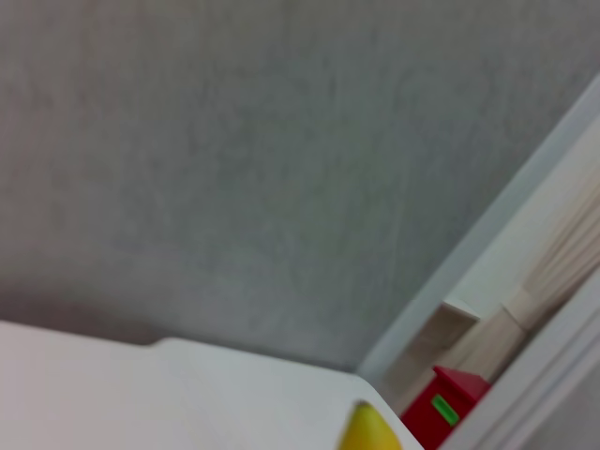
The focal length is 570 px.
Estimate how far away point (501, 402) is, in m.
1.15
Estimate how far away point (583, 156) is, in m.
1.47
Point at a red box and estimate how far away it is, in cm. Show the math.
Position in the image: (440, 405)
Opposite edges: (425, 389), (460, 419)
Apparent size = √((460 - 425)² + (419 - 389)²) = 46 px
Actual size ≈ 9.9 cm
Distance from the camera = focal length · actual size / apparent size = 570 · 9.9 / 46 = 122.7 cm
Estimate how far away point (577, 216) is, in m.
1.48
